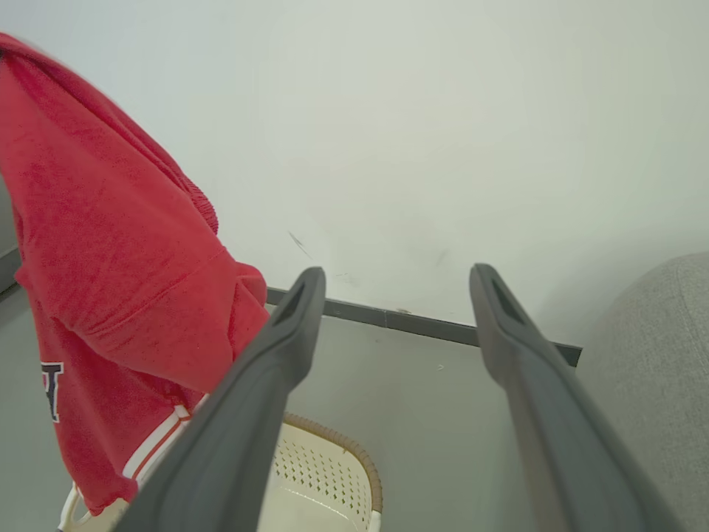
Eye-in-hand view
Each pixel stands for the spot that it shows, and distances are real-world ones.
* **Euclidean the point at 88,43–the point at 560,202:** 27in
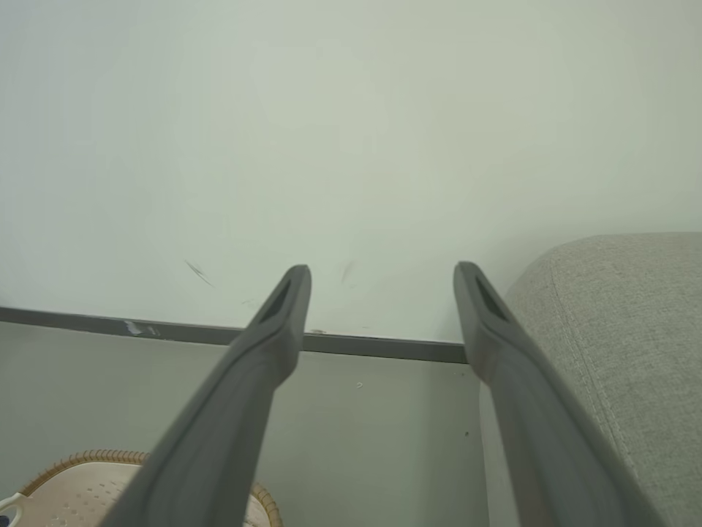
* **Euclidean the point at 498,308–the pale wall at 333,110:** 14in
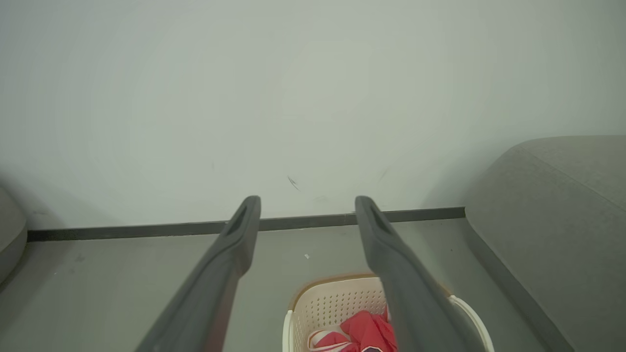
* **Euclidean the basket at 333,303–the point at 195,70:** 21in
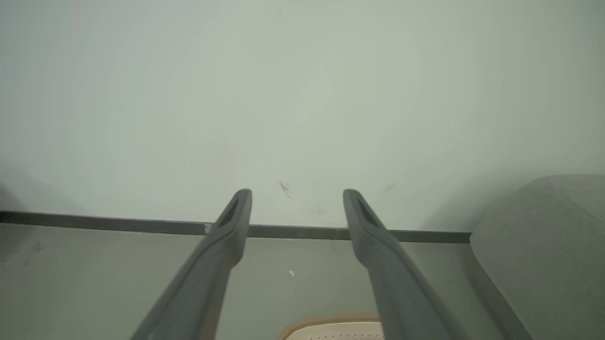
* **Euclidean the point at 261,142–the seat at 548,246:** 21in
